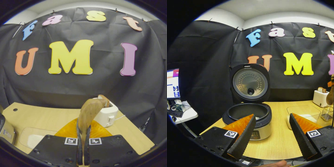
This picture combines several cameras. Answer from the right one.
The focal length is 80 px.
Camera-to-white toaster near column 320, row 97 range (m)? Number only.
0.416
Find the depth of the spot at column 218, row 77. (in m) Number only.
0.883
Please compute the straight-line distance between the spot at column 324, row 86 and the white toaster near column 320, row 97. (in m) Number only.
0.206
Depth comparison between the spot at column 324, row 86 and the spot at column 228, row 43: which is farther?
spot at column 228, row 43
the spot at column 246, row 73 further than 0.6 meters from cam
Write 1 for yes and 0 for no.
0
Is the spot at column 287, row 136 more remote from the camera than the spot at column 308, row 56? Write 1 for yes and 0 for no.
0
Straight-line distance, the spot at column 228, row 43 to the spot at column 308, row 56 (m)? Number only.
1.062
